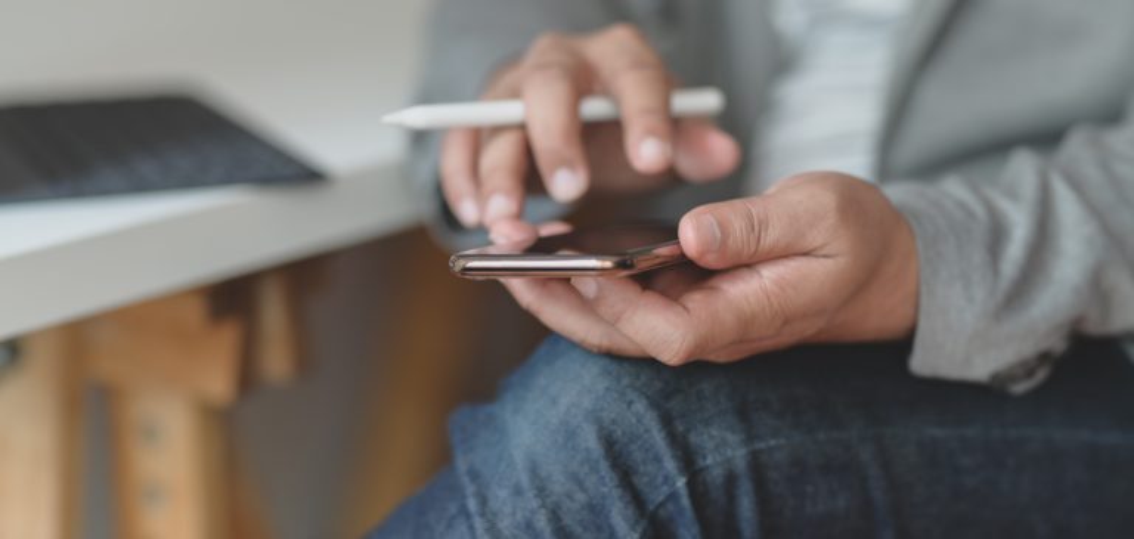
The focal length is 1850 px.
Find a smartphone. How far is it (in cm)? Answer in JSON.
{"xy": [576, 254], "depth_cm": 71.4}
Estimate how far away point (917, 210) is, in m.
0.863
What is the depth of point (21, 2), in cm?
125.5
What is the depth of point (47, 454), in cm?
104.4
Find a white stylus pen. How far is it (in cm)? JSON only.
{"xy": [516, 111], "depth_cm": 93.6}
